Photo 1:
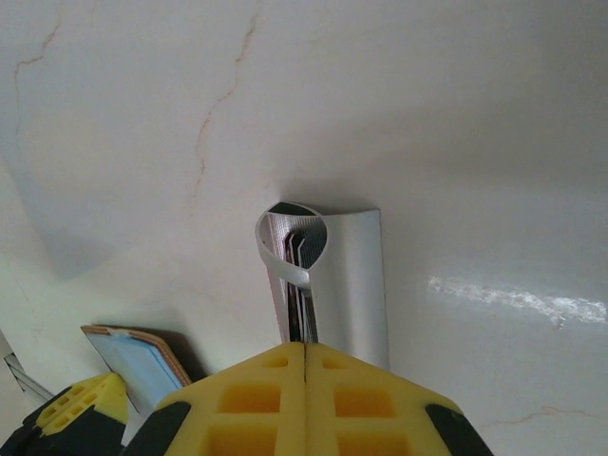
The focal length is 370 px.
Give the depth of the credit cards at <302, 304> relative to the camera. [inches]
~4.8 inches
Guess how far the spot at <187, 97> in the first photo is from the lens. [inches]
~6.2 inches
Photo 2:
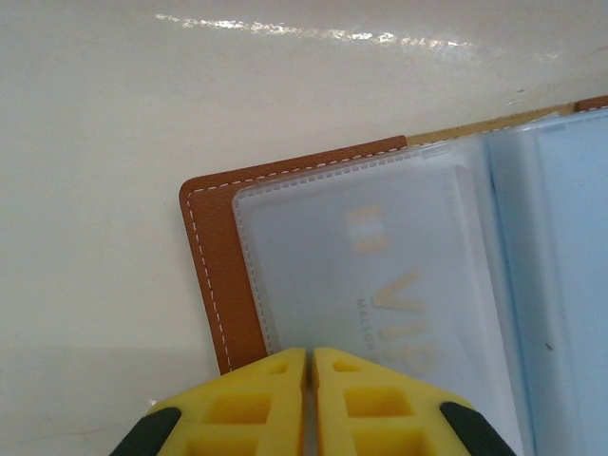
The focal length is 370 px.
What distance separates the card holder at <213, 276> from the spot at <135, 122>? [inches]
~1.8 inches
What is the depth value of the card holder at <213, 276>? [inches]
~3.7 inches
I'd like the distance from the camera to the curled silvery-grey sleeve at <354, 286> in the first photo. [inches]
~5.3 inches
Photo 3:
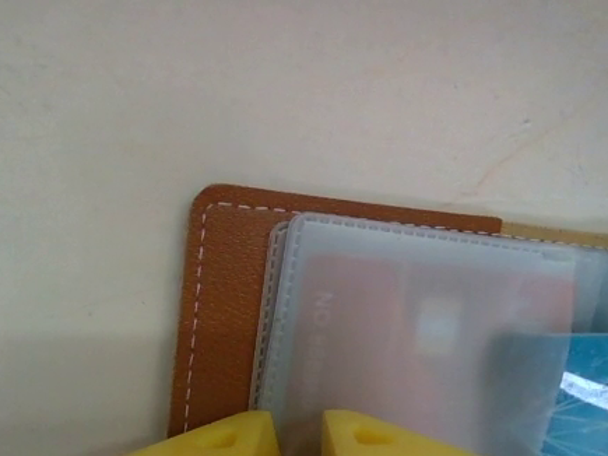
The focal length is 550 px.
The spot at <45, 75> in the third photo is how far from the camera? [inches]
~3.3 inches
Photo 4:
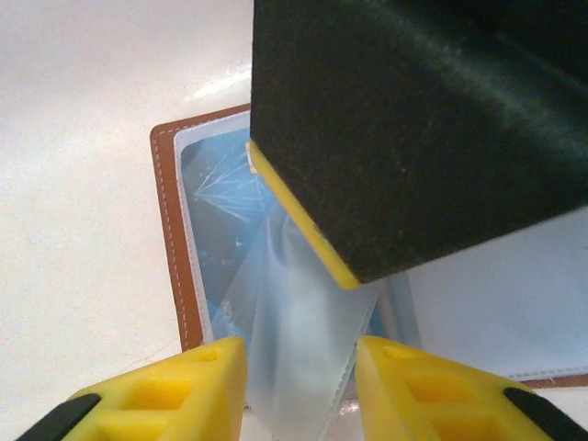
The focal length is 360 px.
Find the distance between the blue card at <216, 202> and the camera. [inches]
~5.3 inches
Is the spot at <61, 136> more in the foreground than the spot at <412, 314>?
no
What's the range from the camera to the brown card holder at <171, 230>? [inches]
~5.5 inches
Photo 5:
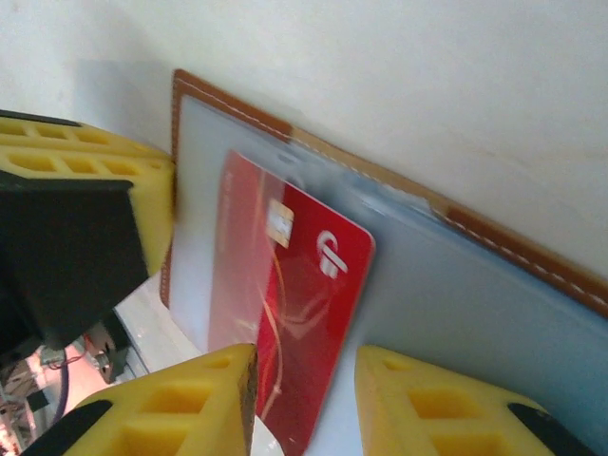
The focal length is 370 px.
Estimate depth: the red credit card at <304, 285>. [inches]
~4.2 inches
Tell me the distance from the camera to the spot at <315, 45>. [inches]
~3.4 inches
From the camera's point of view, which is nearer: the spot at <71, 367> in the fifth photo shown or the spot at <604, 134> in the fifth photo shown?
the spot at <604, 134> in the fifth photo shown
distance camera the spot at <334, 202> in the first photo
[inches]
~5.5 inches
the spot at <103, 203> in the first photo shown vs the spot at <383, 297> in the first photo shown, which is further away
the spot at <103, 203> in the first photo shown
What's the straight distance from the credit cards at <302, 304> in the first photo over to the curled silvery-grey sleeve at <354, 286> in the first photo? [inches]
~0.9 inches
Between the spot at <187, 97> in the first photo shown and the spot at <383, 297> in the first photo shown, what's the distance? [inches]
~4.5 inches
